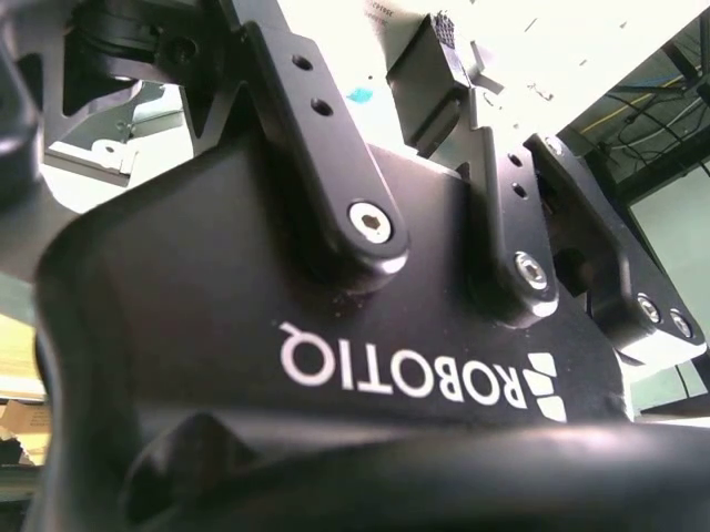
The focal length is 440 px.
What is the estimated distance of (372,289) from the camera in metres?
0.076

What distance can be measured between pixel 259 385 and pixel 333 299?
20mm

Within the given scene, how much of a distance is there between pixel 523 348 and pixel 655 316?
0.047m

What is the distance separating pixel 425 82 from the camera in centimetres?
15.4

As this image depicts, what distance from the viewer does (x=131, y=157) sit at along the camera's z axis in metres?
0.243

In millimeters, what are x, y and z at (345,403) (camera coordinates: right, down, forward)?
(-1, 20, 64)

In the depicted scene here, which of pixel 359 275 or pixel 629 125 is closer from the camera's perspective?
pixel 359 275

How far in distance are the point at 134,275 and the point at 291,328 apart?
0.077 feet

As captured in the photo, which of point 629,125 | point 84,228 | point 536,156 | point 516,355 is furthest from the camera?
point 629,125

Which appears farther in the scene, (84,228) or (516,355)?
(516,355)

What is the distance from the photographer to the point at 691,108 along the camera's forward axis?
1.615m

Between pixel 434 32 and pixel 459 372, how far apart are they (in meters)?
0.127

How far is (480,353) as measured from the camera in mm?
83

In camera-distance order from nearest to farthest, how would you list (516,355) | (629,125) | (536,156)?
(516,355)
(536,156)
(629,125)

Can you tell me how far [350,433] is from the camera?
62mm

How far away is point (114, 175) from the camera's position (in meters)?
0.252

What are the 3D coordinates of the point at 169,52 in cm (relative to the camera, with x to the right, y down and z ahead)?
(-4.9, -5.7, 11.6)

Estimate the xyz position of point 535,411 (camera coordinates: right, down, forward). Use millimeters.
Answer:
(34, 27, 81)

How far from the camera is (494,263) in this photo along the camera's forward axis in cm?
8.9

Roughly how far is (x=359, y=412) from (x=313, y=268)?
25 millimetres

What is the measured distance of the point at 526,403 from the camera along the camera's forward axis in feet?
0.266

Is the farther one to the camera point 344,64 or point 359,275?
point 344,64

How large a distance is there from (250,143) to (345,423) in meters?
0.056
